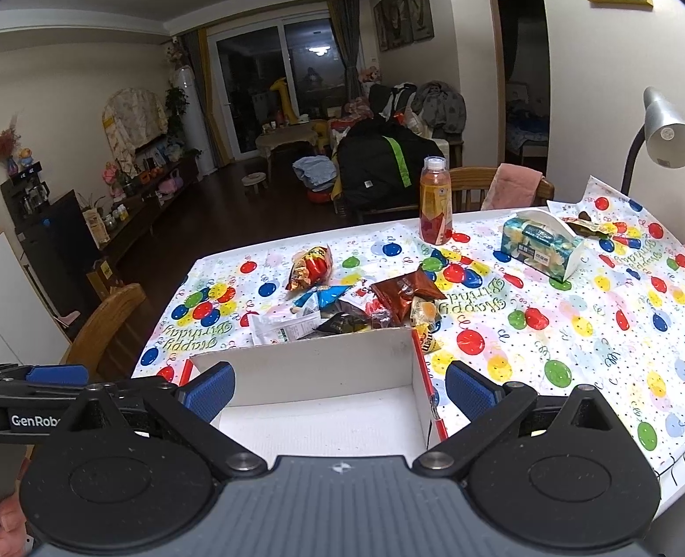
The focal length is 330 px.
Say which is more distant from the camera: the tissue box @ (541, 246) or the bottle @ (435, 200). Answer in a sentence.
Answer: Comparing the tissue box @ (541, 246) with the bottle @ (435, 200), the object at greater depth is the bottle.
